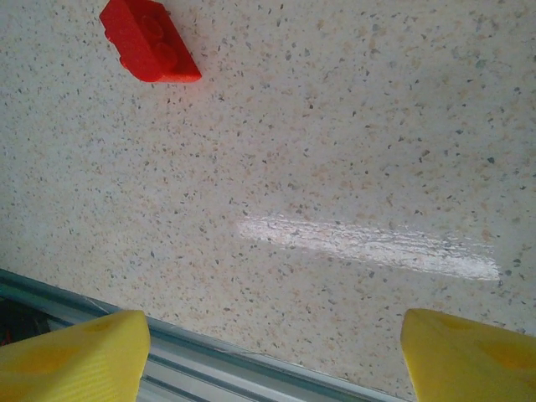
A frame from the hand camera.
* **fingertip plane to the aluminium rail at (210, 364):** 4.5 in
* **the red lego at (149, 43) axial distance ahead of gripper:** 4.5 in
* **required lateral move for the aluminium rail at (210, 364):** left
